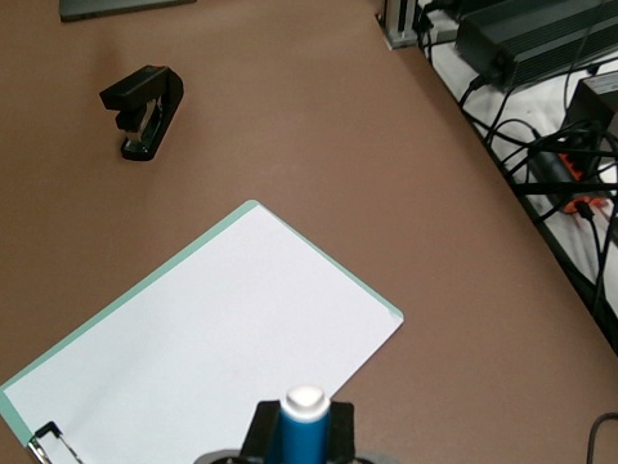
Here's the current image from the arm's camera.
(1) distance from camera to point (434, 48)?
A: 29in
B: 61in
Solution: A: 29in
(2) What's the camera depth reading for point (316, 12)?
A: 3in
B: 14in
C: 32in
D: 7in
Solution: C: 32in
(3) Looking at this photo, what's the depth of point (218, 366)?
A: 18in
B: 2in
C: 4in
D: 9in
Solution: A: 18in
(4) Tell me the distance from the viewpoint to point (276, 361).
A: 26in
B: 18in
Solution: B: 18in
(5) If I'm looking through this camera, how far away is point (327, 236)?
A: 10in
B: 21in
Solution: B: 21in
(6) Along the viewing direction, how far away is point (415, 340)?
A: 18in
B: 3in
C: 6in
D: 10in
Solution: A: 18in
